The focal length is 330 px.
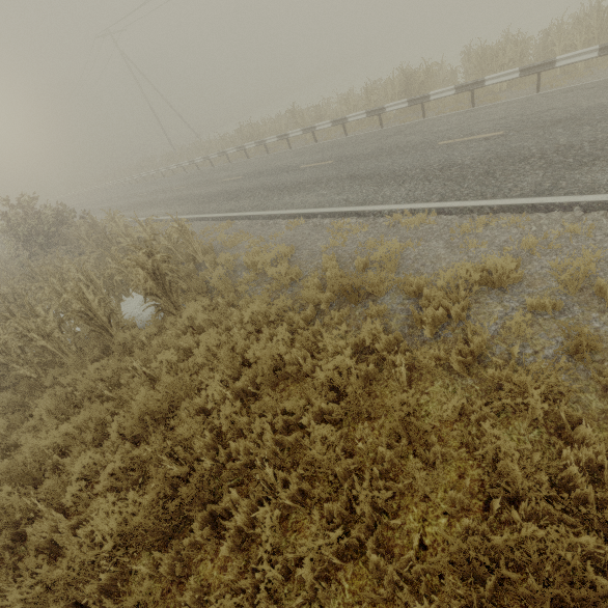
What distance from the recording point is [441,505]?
3.26m

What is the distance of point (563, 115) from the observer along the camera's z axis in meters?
8.02

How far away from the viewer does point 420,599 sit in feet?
9.13

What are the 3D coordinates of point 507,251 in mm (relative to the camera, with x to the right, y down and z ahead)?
(3394, -876, 5401)

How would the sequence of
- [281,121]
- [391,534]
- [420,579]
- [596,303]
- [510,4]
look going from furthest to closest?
1. [510,4]
2. [281,121]
3. [596,303]
4. [391,534]
5. [420,579]

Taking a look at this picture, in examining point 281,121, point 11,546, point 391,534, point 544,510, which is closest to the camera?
point 544,510

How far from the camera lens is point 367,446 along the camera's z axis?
391 cm

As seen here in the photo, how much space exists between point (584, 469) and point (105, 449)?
615 cm

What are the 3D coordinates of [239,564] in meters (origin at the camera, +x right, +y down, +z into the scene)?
(-0.65, 2.64, 3.44)

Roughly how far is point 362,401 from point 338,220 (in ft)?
18.9

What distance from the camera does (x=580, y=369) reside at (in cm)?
358

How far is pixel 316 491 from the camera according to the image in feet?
12.3

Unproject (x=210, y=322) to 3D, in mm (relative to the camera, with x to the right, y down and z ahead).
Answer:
(-1979, 376, 7110)

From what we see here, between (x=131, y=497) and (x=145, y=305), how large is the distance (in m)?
7.01

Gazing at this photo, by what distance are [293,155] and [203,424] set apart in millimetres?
14711

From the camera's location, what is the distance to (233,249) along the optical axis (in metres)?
10.1

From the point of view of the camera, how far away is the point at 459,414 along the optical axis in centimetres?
387

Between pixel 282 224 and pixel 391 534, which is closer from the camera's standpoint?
pixel 391 534

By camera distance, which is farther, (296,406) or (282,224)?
(282,224)

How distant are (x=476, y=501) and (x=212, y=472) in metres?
2.98

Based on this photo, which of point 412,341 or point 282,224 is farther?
point 282,224
